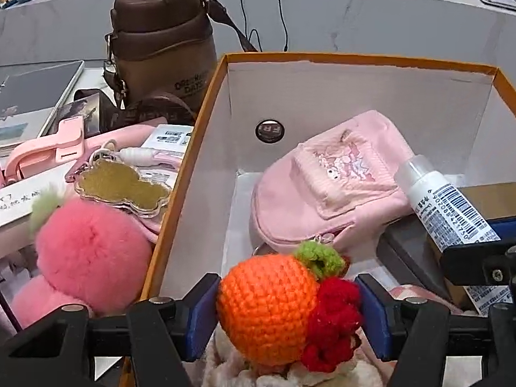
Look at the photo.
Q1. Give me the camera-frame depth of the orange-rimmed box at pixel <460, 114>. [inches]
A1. It's 12.1 inches away.

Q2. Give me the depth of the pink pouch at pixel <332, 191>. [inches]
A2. It's 10.0 inches away.

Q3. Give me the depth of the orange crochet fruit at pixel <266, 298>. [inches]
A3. It's 4.9 inches away.

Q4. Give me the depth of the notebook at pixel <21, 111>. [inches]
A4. It's 17.1 inches away.

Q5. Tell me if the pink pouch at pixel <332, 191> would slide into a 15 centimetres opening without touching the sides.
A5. Yes

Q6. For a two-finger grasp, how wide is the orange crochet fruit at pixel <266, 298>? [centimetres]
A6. It measures about 3.1 centimetres.

